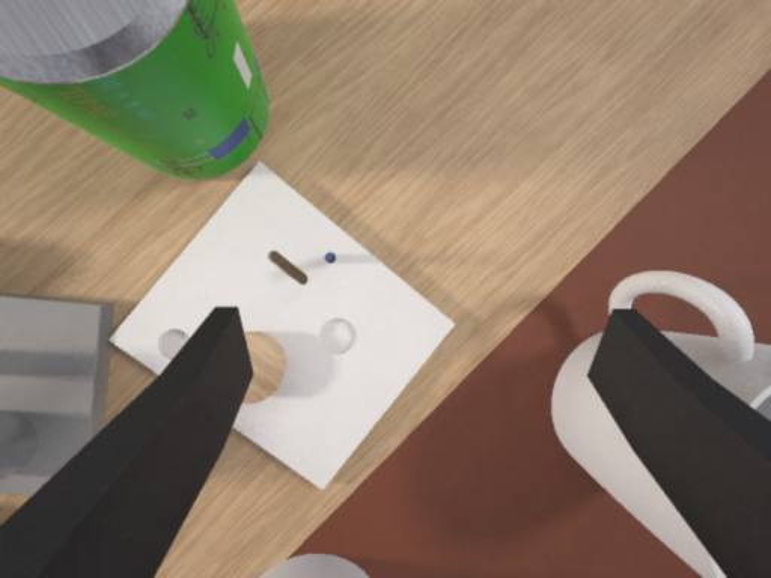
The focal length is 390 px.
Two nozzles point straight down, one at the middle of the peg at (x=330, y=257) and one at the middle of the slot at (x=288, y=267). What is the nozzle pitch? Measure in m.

0.02 m

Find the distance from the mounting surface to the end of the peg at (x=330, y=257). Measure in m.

0.03 m

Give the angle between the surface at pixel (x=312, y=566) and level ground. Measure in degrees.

90°

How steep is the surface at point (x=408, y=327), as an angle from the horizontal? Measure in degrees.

0°

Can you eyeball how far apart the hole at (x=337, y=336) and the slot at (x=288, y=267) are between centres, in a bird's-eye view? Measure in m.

0.04 m

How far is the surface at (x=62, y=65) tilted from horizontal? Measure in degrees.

45°

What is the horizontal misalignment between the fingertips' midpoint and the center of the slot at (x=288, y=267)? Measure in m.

0.05 m

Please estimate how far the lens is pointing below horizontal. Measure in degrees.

81°

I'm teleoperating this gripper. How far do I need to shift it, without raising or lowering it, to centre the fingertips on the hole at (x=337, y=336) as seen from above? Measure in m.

0.03 m

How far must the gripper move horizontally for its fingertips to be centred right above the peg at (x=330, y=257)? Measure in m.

0.03 m

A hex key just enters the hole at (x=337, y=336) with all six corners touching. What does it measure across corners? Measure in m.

0.02 m

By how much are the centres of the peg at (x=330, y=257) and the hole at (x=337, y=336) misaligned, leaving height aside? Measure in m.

0.04 m

